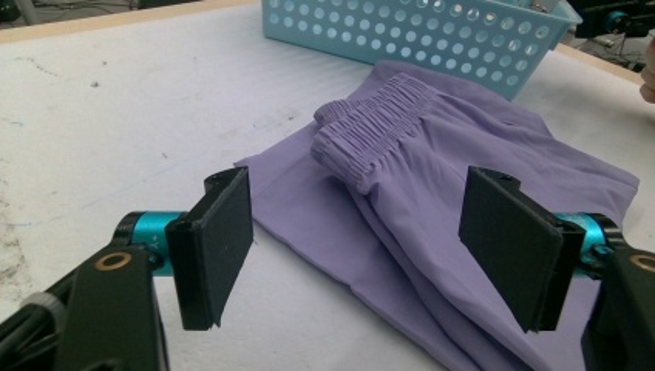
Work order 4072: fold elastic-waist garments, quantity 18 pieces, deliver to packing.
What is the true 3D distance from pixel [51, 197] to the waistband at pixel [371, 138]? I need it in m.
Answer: 0.183 m
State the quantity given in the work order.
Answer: 18 pieces
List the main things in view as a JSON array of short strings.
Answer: ["purple garment", "light blue plastic basket", "black gripper jaws", "white table"]
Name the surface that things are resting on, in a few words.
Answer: A scuffed white tabletop
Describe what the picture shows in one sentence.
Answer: A purple garment with an elastic waistband lies on a white table between two black gripper jaws, with a light blue perforated basket behind it.
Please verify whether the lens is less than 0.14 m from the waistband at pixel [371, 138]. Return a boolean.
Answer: False
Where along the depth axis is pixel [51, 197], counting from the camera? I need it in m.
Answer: 0.180 m
